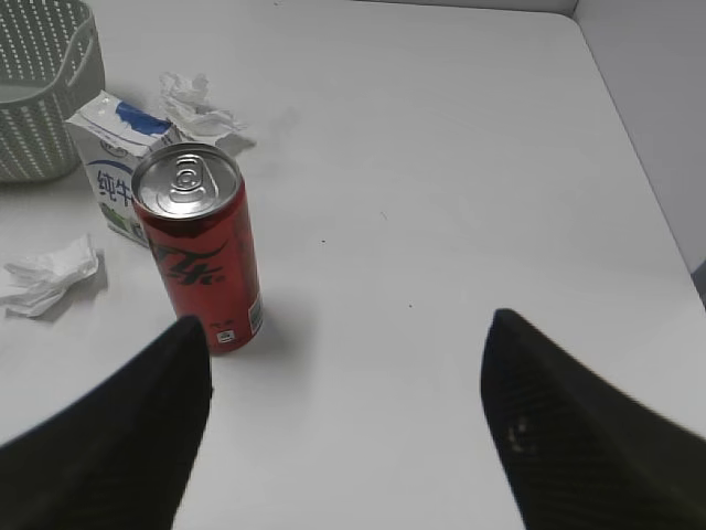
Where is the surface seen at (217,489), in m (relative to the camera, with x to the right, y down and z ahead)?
(-0.079, 0.140, 0.313)

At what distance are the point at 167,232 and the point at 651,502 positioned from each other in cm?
24.1

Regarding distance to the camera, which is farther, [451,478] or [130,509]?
[451,478]

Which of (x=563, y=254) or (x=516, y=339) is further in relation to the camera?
(x=563, y=254)

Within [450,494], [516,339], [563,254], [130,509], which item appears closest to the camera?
[130,509]

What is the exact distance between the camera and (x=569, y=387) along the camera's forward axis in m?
0.087

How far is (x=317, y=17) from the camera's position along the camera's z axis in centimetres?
63.5

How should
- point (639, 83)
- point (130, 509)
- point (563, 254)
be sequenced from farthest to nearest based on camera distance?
point (639, 83) > point (563, 254) > point (130, 509)

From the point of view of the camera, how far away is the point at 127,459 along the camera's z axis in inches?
3.08

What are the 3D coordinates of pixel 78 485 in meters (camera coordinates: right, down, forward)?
(-0.032, 0.028, 0.064)

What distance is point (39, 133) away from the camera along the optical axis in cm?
39.9

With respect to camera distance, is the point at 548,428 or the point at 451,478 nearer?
the point at 548,428

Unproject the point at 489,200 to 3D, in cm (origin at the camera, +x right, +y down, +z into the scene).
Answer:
(11.5, -3.8, 46.7)

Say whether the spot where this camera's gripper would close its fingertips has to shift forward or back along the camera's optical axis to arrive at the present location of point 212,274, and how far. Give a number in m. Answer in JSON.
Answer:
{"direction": "forward", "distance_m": 0.172}

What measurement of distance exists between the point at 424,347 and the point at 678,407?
0.170 meters

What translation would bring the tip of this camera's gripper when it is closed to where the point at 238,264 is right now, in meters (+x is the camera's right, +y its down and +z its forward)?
(-0.064, -0.015, 0.180)

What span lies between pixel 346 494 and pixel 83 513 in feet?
0.905

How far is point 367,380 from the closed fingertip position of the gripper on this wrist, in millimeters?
246

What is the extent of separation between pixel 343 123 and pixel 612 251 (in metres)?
0.263

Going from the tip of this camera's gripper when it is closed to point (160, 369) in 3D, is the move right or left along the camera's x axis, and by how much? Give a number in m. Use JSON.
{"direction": "left", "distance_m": 0.032}

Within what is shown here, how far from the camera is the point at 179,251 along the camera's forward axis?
0.900ft

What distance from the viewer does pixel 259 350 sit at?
1.208 ft

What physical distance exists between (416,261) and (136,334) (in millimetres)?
209

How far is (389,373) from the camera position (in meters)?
0.362

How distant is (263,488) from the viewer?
0.314 m

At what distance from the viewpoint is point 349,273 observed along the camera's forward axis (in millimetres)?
412

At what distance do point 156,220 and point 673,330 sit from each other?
36.0 centimetres
